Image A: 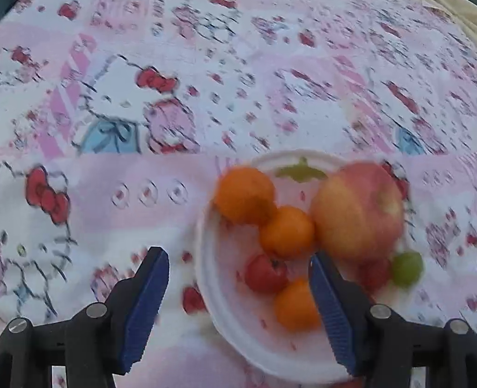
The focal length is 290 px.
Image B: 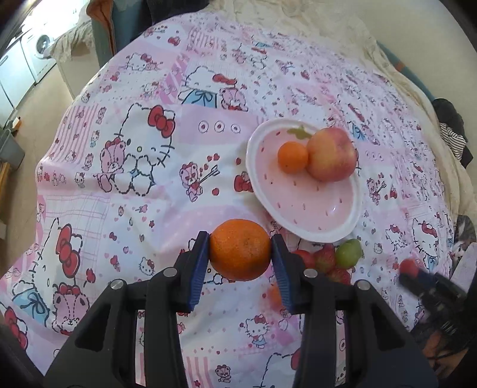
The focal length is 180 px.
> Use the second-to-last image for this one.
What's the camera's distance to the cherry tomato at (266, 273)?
191 mm
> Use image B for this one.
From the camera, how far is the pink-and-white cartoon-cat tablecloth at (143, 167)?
199 mm
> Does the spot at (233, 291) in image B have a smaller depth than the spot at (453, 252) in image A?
yes
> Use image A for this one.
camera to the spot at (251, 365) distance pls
175 mm
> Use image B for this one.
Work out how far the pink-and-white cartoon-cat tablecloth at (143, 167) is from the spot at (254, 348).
233 mm
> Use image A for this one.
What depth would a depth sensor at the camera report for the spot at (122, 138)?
213 mm
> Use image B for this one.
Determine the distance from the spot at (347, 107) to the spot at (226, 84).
288 mm
